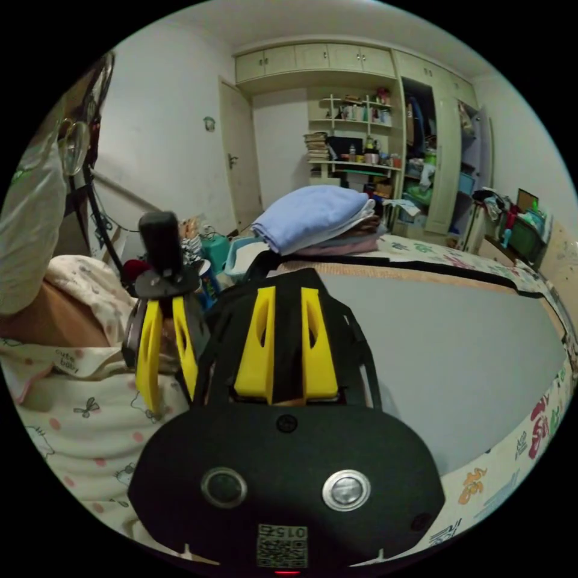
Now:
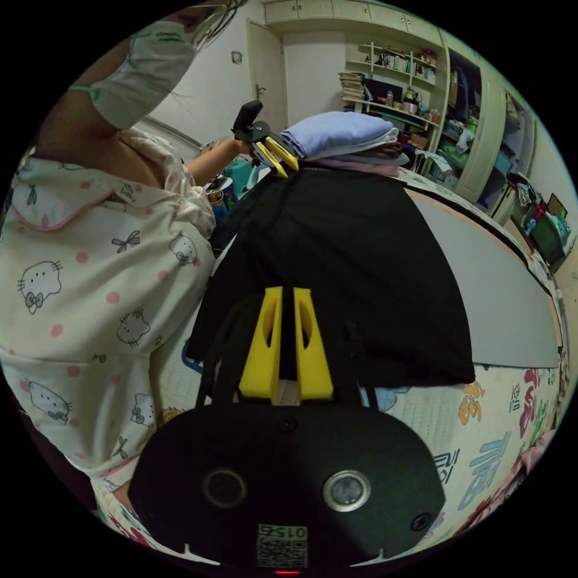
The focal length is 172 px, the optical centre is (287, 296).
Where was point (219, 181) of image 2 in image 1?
[196, 264]
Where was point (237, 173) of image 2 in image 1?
[215, 251]
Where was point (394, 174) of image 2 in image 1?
[373, 248]
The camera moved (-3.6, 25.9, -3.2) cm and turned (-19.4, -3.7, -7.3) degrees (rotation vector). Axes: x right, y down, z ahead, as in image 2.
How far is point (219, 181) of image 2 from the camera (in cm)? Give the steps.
Match in image 1: (196, 264)
Lens distortion: too large to triangulate
Estimated depth ≈ 164.5 cm
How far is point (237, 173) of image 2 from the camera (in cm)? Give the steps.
Match in image 1: (215, 251)
Lens distortion: too large to triangulate
Estimated depth ≈ 219.6 cm
